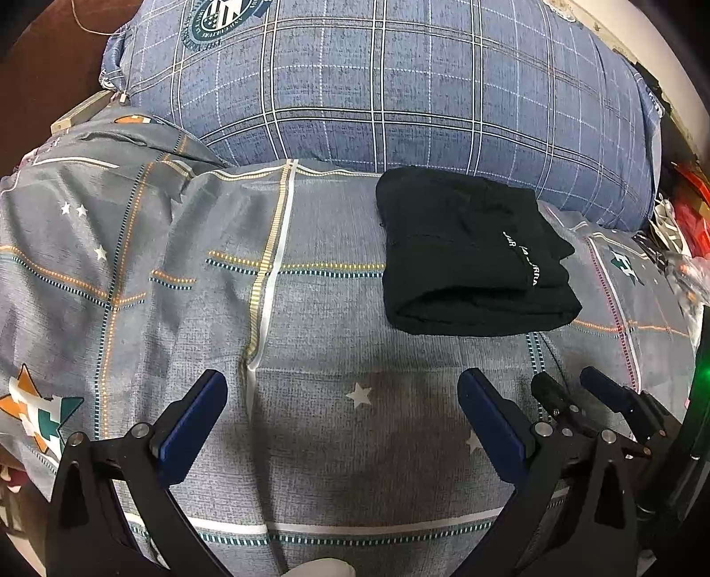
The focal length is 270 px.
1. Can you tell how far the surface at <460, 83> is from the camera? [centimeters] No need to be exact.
30 cm
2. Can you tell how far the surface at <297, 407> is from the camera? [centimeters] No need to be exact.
17 cm
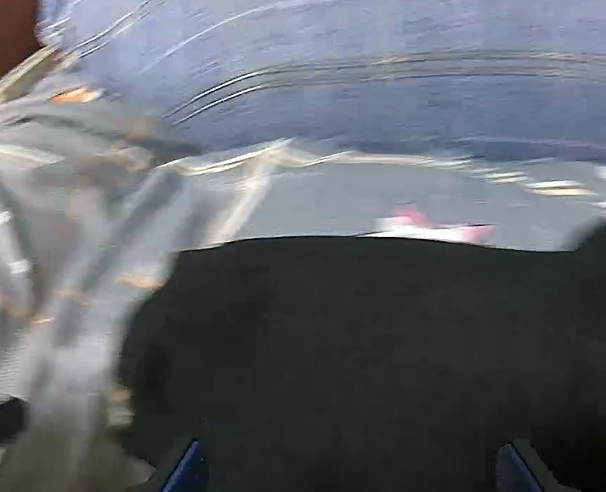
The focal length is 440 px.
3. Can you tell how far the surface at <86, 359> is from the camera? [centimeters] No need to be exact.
26 cm
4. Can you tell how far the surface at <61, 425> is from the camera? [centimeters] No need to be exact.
23 cm
